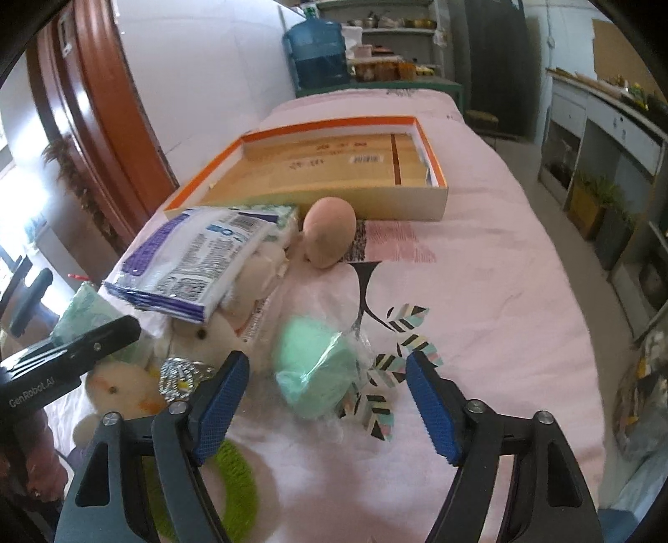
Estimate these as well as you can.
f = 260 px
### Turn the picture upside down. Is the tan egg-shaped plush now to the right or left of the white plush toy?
left

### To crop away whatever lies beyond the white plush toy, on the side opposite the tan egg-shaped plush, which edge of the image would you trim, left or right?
left

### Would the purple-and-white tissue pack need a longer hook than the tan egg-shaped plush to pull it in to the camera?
no

